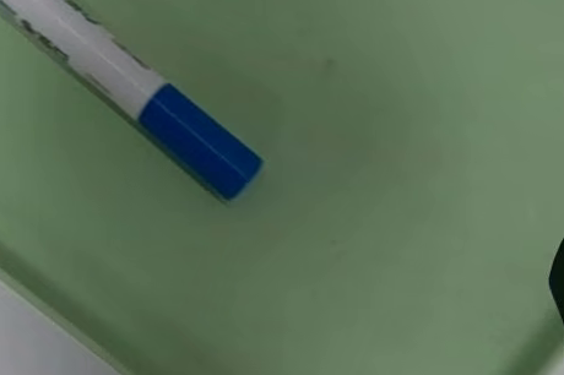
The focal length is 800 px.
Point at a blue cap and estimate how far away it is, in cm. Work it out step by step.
Position in the image: (200, 143)
Opposite edges: (149, 102), (247, 183)
Span in pixels = √((247 - 149)² + (183 - 102)²) = 127 px
Real span ≈ 3.8 cm
Depth = focal length · real span / span in pixels = 800 · 3.8 / 127 = 23.9 cm
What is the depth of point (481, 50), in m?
0.247
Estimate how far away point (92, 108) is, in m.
0.256
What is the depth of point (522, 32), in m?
0.246
